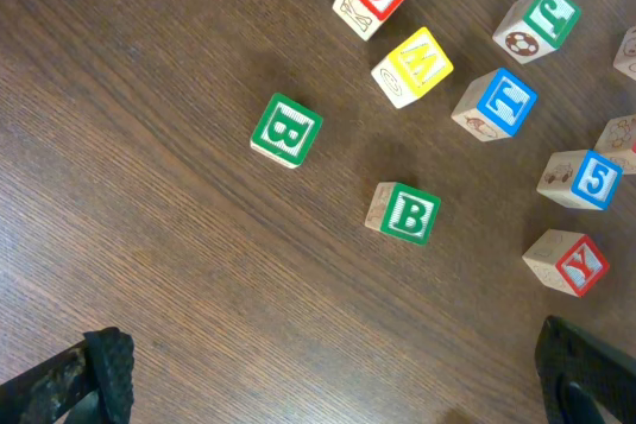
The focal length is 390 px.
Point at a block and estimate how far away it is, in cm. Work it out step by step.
Pixel: (415, 67)
Opposite edges: (384, 91), (439, 48)
Apparent span = sqrt((439 - 384)^2 + (91 - 48)^2) = 70 px
Physical span: about 3.9 cm
Depth = focal length * physical span / apparent span = 390 * 3.9 / 70 = 21.7 cm
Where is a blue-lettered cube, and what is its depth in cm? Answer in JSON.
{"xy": [579, 181], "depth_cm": 23.8}
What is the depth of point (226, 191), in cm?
23.2
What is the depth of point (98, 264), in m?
0.221
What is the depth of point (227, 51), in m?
0.227
